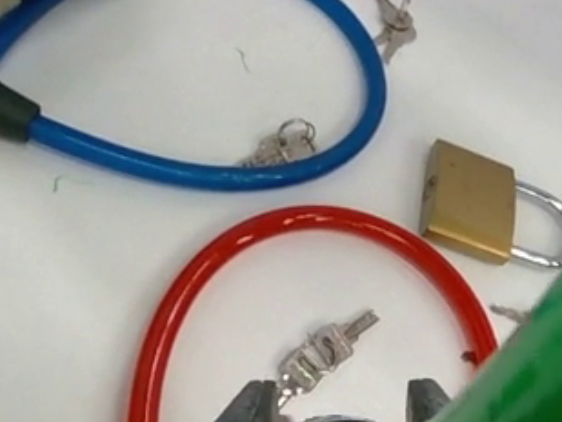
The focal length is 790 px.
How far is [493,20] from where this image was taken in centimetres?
55.5

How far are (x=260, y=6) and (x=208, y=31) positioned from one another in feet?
0.14

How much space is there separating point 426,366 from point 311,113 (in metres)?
0.16

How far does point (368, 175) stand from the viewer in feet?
1.44

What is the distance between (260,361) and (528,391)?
1.022 ft

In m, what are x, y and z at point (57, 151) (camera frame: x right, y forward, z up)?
(-0.105, 0.391, 0.027)

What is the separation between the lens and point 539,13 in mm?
575

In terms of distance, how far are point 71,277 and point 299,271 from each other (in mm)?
107

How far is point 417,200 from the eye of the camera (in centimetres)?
44.0

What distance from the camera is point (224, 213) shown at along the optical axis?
0.40m

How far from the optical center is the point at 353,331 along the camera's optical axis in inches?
14.85

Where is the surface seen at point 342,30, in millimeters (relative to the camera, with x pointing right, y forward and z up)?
(40, 500, 111)

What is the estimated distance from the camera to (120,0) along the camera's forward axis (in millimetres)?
459

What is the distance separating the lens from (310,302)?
0.38 meters

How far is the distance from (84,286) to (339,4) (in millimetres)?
249

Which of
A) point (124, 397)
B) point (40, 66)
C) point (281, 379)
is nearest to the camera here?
point (124, 397)

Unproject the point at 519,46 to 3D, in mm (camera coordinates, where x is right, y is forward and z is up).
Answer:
(166, 547, 114)

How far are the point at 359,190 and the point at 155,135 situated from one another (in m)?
0.11

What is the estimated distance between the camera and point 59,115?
40.3cm

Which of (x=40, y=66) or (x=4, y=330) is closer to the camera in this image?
(x=4, y=330)

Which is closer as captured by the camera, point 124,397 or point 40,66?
point 124,397

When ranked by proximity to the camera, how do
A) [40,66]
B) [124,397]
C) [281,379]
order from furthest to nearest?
1. [40,66]
2. [281,379]
3. [124,397]
